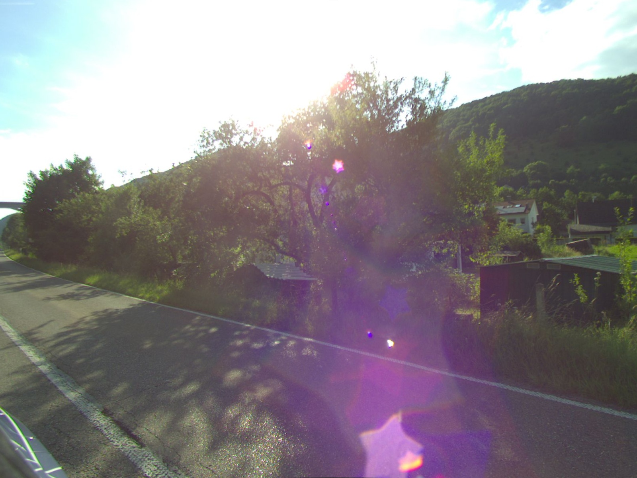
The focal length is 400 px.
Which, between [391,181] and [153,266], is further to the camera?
[153,266]

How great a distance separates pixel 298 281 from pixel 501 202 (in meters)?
6.03

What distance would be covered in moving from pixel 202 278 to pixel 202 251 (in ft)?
3.36

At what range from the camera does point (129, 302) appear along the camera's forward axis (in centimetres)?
1010

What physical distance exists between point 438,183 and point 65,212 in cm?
3432

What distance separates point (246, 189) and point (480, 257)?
10.7 meters

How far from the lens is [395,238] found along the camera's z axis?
22.9 ft

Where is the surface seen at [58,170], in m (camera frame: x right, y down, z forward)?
(-22.13, -5.67, 34.96)

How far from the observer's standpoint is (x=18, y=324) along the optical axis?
7.77 meters

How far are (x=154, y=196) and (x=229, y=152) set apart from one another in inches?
655

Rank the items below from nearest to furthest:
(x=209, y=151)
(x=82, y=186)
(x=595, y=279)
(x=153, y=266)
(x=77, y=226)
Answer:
(x=595, y=279) → (x=209, y=151) → (x=153, y=266) → (x=77, y=226) → (x=82, y=186)

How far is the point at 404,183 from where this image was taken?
7.16 meters

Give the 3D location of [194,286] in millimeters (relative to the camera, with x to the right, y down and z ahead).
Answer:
(-3916, 1444, 12760)

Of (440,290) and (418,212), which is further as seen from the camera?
(440,290)

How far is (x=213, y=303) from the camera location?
30.5 ft

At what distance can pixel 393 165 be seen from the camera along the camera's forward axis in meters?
7.12

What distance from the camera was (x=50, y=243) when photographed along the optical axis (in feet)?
94.1

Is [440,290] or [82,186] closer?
[440,290]

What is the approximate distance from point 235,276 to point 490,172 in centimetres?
875

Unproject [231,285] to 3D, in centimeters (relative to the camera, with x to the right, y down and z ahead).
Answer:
(-272, 143, 1266)

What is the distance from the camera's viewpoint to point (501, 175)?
805 cm

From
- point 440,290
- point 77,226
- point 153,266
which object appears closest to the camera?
point 440,290

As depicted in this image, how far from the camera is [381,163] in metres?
7.54
